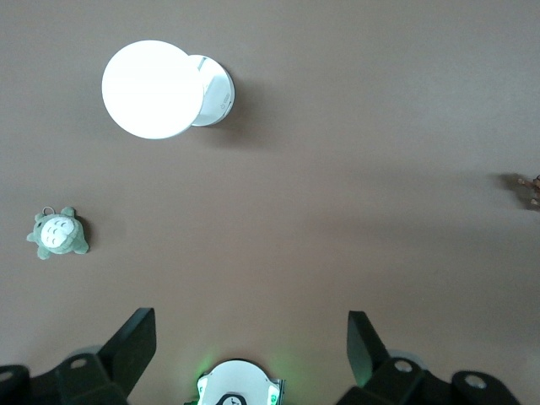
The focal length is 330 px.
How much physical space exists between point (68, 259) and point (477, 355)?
90.9cm

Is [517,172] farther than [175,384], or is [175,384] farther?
[175,384]

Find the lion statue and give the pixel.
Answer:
(531, 186)

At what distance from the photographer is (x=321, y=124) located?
59.9 cm

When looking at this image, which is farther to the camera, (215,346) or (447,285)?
(215,346)

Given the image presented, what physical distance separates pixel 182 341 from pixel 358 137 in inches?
22.83

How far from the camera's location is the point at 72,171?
2.120 feet

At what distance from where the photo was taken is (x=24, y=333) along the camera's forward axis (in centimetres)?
75.6

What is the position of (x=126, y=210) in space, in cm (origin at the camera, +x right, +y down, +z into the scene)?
(-29.6, 0.9, 66.2)

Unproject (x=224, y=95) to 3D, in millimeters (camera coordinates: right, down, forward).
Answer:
(-84, -190, 563)

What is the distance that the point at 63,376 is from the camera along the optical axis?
98 millimetres

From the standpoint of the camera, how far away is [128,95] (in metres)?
0.380

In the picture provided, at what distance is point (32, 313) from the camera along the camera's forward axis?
0.739 meters

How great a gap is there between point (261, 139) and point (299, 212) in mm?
158

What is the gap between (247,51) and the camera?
1.882 feet

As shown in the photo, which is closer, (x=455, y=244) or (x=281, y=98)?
(x=281, y=98)

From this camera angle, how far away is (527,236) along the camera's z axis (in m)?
0.633

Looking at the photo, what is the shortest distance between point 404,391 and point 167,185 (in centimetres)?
61.0
